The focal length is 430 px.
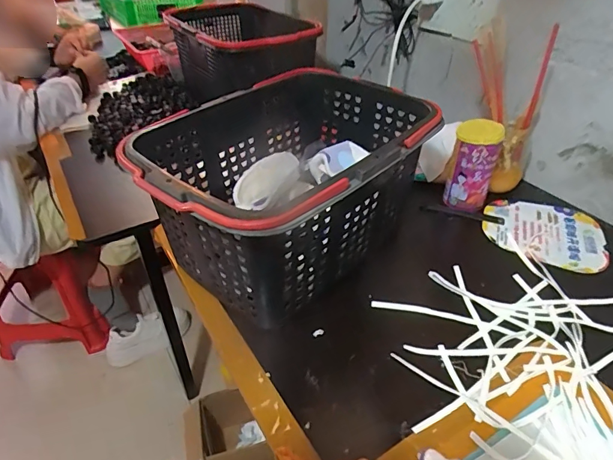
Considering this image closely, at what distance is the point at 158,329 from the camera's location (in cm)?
132.4

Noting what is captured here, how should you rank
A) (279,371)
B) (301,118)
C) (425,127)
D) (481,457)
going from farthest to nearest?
(301,118) > (425,127) > (279,371) > (481,457)

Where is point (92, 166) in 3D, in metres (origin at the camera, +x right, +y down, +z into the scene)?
(-0.408, -0.121, 0.816)

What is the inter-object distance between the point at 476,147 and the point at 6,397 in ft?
4.946

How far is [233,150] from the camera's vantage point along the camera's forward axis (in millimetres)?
620

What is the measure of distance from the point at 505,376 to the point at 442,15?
2.155 ft

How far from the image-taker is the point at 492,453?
380 millimetres

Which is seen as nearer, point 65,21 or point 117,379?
point 117,379

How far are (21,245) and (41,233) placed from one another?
0.068 metres

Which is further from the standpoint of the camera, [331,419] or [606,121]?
[606,121]

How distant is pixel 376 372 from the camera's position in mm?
452

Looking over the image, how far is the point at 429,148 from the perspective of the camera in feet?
2.345

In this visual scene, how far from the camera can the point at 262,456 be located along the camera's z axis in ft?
3.242

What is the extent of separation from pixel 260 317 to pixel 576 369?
339mm

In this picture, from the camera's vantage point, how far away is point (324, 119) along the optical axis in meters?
0.685

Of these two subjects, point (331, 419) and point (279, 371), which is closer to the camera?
point (331, 419)

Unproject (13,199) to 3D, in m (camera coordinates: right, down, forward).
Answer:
(-0.693, -0.073, 1.012)

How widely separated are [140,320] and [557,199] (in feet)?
3.812

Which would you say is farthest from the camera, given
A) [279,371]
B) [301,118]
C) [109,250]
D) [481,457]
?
[109,250]

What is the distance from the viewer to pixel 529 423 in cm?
40.0

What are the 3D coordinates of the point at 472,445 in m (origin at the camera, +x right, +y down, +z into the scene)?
(0.151, 0.197, 0.391)

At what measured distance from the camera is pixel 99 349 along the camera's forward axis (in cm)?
133.1

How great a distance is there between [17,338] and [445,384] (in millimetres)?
1382
